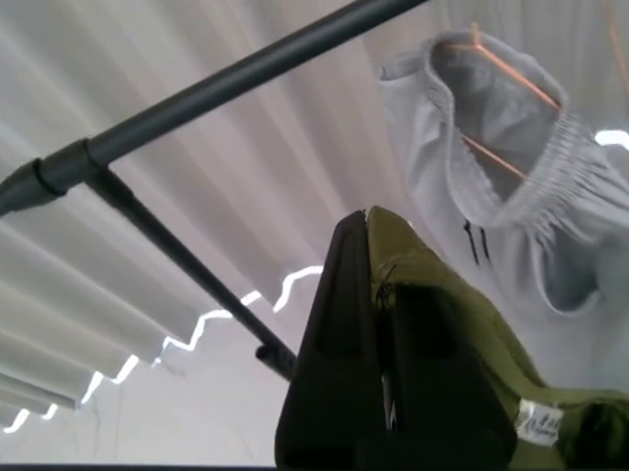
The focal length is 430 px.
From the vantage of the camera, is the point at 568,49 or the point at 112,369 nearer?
the point at 568,49

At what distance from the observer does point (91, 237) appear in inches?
49.74

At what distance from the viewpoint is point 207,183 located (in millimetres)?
1223

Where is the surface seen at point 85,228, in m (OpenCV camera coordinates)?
(-0.655, -0.020, 1.235)

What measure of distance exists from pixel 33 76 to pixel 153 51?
24.8 centimetres

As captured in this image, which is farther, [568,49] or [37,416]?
[37,416]

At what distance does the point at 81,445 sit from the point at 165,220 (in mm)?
997

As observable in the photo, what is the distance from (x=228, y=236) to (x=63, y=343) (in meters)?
0.735

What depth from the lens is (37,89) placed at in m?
0.917

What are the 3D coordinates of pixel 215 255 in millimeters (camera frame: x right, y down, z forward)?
(-313, 65, 1363)

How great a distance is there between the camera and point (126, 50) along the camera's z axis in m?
0.916

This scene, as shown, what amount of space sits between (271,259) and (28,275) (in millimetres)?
735

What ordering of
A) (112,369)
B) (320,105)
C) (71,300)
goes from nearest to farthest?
(320,105) → (71,300) → (112,369)

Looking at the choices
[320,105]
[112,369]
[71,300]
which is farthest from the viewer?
[112,369]

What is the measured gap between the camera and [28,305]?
1.335 meters

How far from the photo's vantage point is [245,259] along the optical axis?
56.27 inches

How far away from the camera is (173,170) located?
114.8cm

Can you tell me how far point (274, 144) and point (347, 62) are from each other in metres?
0.296

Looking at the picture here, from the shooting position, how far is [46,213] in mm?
1153

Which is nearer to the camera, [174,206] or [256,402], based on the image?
[174,206]

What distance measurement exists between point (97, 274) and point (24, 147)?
18.22 inches

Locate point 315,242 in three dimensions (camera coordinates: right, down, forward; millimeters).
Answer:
(5, 26, 1505)

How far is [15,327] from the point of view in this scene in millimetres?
1391
